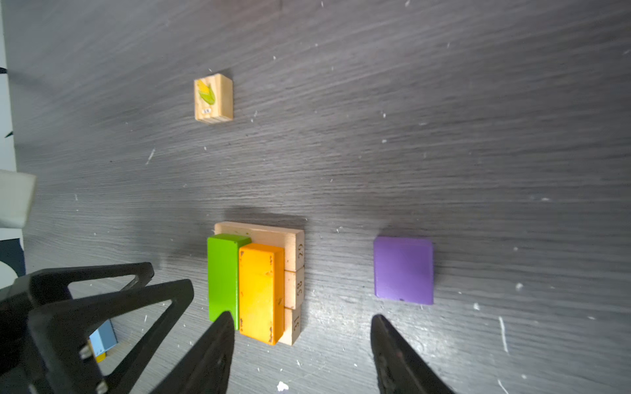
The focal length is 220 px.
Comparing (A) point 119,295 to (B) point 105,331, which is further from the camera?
(B) point 105,331

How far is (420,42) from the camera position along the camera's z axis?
12.4 centimetres

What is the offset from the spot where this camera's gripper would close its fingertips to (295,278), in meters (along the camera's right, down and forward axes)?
(-0.004, 0.001, 0.057)

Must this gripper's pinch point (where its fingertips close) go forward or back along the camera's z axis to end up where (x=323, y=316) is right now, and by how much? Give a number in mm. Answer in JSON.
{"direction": "forward", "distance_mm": 64}

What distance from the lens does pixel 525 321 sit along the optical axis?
0.110 m

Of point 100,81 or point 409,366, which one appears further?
point 100,81

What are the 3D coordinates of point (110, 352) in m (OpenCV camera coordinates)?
(-0.258, 0.194, 0.298)

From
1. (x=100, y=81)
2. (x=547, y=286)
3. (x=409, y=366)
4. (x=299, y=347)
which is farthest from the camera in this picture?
(x=100, y=81)

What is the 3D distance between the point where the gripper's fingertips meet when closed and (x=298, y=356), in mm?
97

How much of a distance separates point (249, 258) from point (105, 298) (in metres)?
0.084

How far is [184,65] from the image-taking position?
0.207 metres

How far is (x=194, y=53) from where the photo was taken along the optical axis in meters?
0.201

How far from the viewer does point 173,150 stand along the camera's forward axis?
22.0cm

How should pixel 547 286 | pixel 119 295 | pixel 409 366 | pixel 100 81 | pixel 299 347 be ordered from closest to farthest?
pixel 409 366
pixel 547 286
pixel 119 295
pixel 299 347
pixel 100 81

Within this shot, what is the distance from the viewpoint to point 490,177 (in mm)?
113

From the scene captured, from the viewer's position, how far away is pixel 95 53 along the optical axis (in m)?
0.276

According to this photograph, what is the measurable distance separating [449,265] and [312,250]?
83 mm

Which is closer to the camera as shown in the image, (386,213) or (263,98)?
(386,213)

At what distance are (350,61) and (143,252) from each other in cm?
27.5

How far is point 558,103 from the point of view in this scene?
10.1 cm

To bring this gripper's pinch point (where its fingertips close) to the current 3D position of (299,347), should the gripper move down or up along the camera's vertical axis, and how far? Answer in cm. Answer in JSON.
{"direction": "down", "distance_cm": 5.6}

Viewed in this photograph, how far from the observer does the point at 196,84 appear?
18.2 cm

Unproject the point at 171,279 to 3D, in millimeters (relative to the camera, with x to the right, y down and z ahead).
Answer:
(-137, 78, 232)

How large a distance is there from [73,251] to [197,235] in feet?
0.908

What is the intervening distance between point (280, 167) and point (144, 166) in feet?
0.570

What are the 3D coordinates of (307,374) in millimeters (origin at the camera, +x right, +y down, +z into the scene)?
(4, 124, 166)

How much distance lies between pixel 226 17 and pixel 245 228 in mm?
165
